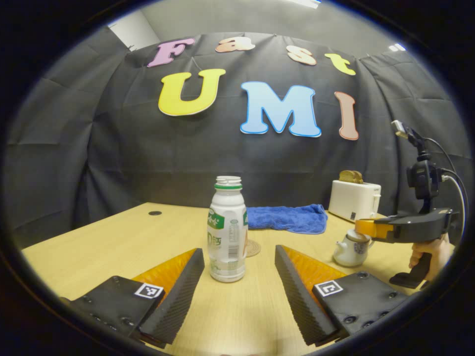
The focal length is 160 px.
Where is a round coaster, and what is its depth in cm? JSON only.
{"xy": [253, 247], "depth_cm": 36.1}
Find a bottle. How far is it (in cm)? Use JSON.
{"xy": [226, 210], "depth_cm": 21.4}
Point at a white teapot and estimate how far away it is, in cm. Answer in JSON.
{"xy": [352, 248], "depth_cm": 22.1}
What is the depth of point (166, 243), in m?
0.365
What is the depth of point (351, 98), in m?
0.635
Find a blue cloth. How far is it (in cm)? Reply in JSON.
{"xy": [304, 219], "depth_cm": 51.2}
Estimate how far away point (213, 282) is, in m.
0.228
